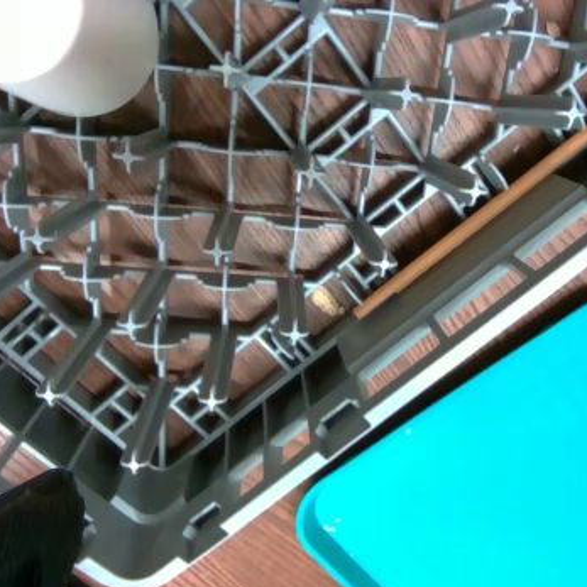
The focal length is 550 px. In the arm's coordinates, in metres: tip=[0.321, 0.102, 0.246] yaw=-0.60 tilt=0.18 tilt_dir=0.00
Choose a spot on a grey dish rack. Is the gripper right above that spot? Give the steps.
Grey dish rack: pixel (310, 254)
Going straight down, the gripper lands at: (283, 223)
Offset right in the picture ≈ 0.015 m
Offset up in the picture ≈ -0.022 m
Picture right, in the arm's axes = (cos(yaw), sin(yaw)) = (cos(-0.60), sin(-0.60)) = (0.825, -0.565)
Picture up, in the arm's axes = (-sin(yaw), cos(yaw)) = (0.565, 0.825)
Move = offset right × picture right + offset up × picture up = 0.015 × (0.825, -0.565) + (-0.022) × (0.565, 0.825) = (0.000, -0.027) m
Goal = tip + move = (0.321, 0.102) + (0.000, -0.027) = (0.321, 0.075) m
Distance to move = √(0.000² + (-0.027)²) = 0.027 m
Lined up (within 0.02 m)? 0.027 ≥ 0.02, so no
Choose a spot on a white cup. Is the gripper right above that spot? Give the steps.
White cup: pixel (41, 41)
Going straight down, the gripper lands at: (283, 223)
Offset right in the picture ≈ -0.082 m
Offset up in the picture ≈ 0.083 m
Picture right, in the arm's axes = (cos(yaw), sin(yaw)) = (cos(-0.60), sin(-0.60)) = (0.825, -0.565)
Picture up, in the arm's axes = (-sin(yaw), cos(yaw)) = (0.565, 0.825)
Move = offset right × picture right + offset up × picture up = -0.082 × (0.825, -0.565) + 0.083 × (0.565, 0.825) = (-0.021, 0.115) m
Goal = tip + move = (0.321, 0.102) + (-0.021, 0.115) = (0.300, 0.217) m
Distance to move = √((-0.021)² + 0.115²) = 0.117 m
Lined up (within 0.02 m)? 0.117 ≥ 0.02, so no
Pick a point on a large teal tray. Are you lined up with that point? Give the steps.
Large teal tray: pixel (567, 474)
Going straight down, the gripper lands at: (283, 223)
Offset right in the picture ≈ 0.214 m
Offset up in the picture ≈ -0.206 m
Picture right, in the arm's axes = (cos(yaw), sin(yaw)) = (cos(-0.60), sin(-0.60)) = (0.825, -0.565)
Picture up, in the arm's axes = (-sin(yaw), cos(yaw)) = (0.565, 0.825)
Move = offset right × picture right + offset up × picture up = 0.214 × (0.825, -0.565) + (-0.206) × (0.565, 0.825) = (0.060, -0.291) m
Goal = tip + move = (0.321, 0.102) + (0.060, -0.291) = (0.381, -0.189) m
Distance to move = √(0.060² + (-0.291)²) = 0.297 m
Lined up (within 0.02 m)? 0.297 ≥ 0.02, so no
